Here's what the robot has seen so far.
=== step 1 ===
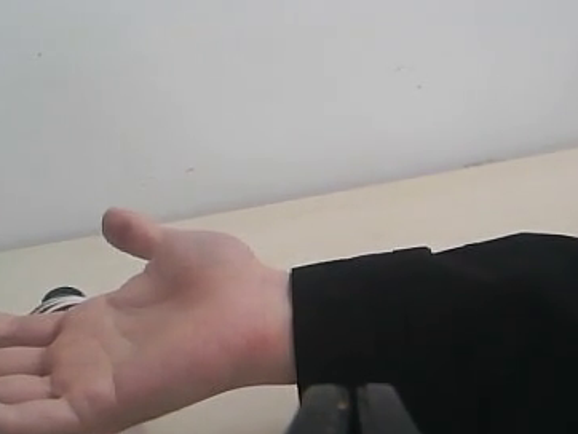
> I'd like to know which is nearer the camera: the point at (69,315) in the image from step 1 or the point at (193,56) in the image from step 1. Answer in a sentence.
Pretty sure it's the point at (69,315) in the image from step 1.
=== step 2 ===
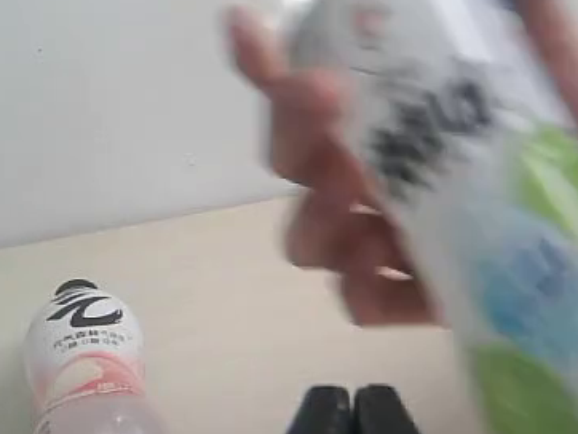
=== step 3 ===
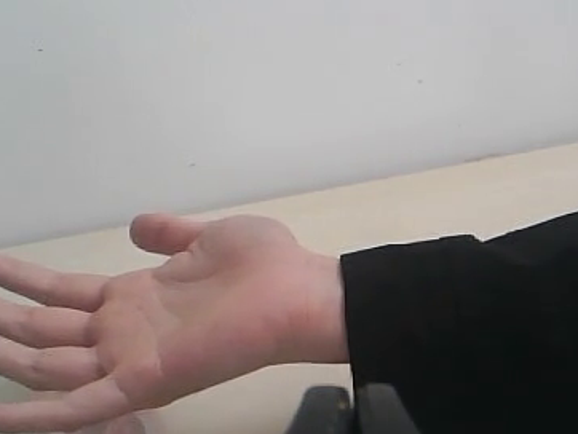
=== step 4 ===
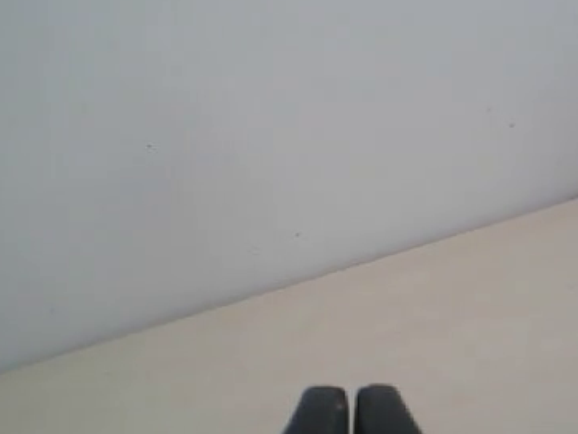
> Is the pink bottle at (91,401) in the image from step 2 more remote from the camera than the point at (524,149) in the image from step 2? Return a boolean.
True
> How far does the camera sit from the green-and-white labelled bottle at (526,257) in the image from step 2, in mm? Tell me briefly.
Estimated at 133 millimetres.
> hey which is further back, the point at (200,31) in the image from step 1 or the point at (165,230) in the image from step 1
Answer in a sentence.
The point at (200,31) in the image from step 1 is further away.
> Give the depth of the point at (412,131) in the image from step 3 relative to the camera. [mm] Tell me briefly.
Around 676 millimetres.
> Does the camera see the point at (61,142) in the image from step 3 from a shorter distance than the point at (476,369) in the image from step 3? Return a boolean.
False
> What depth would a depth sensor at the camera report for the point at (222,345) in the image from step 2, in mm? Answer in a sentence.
I'd say 512 millimetres.
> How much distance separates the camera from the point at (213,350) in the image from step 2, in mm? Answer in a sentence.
I'd say 510 millimetres.
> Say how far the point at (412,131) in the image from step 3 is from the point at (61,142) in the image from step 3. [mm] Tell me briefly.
About 296 millimetres apart.
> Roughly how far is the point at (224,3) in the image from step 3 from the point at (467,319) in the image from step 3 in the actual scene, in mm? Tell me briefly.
401 millimetres
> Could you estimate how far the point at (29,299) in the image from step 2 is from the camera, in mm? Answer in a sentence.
The point at (29,299) in the image from step 2 sits about 622 millimetres away.
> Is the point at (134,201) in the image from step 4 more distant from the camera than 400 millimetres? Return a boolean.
True
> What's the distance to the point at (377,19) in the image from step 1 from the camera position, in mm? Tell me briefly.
Maybe 616 millimetres.
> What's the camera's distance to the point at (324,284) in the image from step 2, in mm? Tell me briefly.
Somewhere near 552 millimetres.
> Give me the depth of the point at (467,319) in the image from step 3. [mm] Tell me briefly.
Estimated at 278 millimetres.
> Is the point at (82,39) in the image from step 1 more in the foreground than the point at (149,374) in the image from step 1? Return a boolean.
False
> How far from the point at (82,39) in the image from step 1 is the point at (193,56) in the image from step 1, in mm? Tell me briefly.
Roughly 84 millimetres.
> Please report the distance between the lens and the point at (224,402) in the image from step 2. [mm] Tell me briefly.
Around 461 millimetres.
